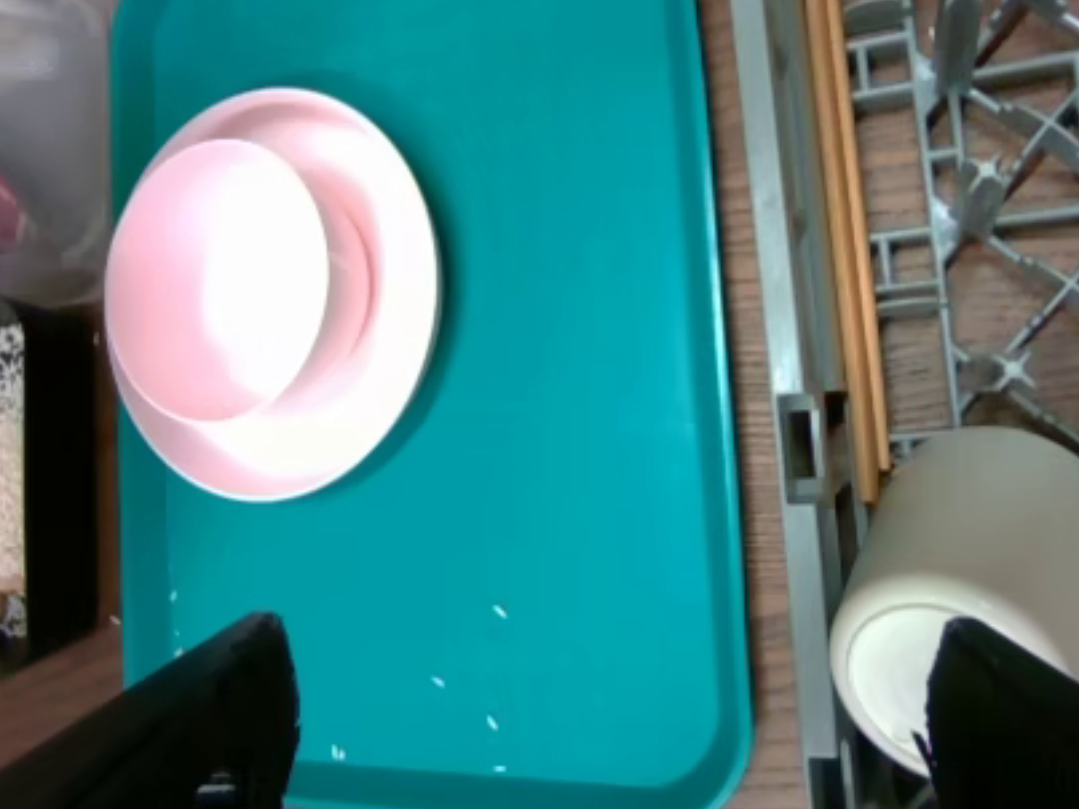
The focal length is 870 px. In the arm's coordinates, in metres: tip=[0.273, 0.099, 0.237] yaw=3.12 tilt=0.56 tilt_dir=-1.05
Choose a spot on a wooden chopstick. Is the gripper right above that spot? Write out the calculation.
Wooden chopstick: at (868, 464)
Where the gripper would land: (779, 500)
Gap right in the picture ≈ 0.021 m
Gap up in the picture ≈ 0.004 m
Picture right, in the arm's axes = (cos(yaw), sin(yaw)) = (cos(3.12), sin(3.12)) = (-1.000, 0.022)
Picture up, in the arm's axes = (-sin(yaw), cos(yaw)) = (-0.022, -1.000)
Move = gap right × picture right + gap up × picture up = 0.021 × (-1.000, 0.022) + 0.004 × (-0.022, -1.000) = (-0.021, -0.004) m
New position = tip + move = (0.273, 0.099) + (-0.021, -0.004) = (0.252, 0.095) m
Distance to move = √((-0.021)² + (-0.004)²) = 0.021 m
Lined up (within 0.02 m)? 0.021 ≥ 0.02, so no
